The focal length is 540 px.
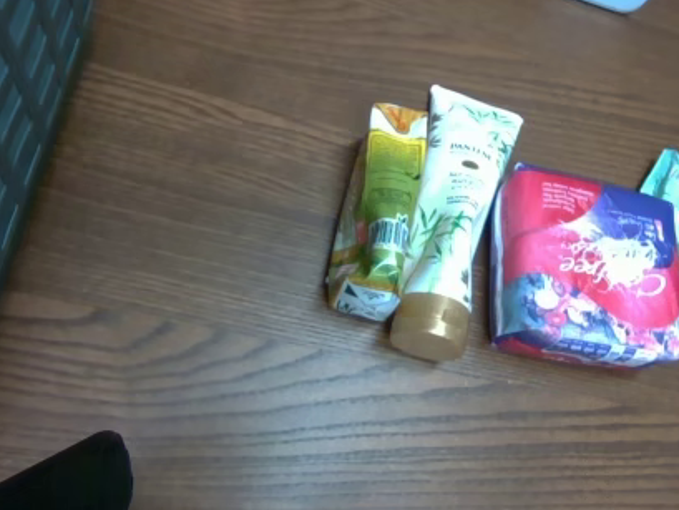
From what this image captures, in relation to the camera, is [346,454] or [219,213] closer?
[346,454]

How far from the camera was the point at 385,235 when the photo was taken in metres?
0.309

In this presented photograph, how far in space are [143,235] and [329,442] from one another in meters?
0.173

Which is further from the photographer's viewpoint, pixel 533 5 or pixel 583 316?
pixel 533 5

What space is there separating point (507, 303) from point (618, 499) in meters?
0.158

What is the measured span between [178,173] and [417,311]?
0.598 feet

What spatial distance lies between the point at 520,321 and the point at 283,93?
0.769 ft

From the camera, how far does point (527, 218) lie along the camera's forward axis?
1.121 ft

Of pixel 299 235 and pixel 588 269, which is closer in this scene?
pixel 588 269

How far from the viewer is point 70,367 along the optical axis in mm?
321

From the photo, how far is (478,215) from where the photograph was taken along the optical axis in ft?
1.157

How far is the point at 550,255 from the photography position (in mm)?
332

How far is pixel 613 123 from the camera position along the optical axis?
45.3cm

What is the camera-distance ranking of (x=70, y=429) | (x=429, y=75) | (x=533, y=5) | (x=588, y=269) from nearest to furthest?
(x=70, y=429), (x=588, y=269), (x=429, y=75), (x=533, y=5)

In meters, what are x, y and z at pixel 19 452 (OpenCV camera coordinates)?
(-0.169, 0.105, 0.303)

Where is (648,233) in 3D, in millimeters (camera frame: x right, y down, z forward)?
(212, -15, 348)

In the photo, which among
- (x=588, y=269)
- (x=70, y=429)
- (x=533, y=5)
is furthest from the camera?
(x=533, y=5)

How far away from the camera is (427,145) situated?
1.258 ft

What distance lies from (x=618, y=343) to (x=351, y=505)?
0.642ft

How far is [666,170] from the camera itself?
17.30 inches

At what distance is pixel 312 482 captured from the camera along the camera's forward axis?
31.8cm

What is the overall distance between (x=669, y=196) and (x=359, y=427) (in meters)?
0.322

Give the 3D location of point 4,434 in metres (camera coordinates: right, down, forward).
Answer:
(-0.177, 0.096, 0.305)
